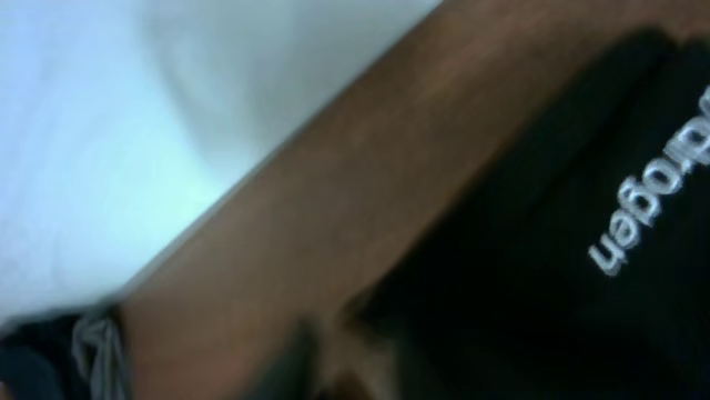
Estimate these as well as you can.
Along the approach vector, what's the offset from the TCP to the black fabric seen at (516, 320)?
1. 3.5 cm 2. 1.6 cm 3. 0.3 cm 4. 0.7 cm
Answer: 1
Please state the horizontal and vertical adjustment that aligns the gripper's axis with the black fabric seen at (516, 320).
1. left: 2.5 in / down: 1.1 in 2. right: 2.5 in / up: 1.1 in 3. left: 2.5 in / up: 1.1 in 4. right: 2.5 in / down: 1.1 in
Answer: 4
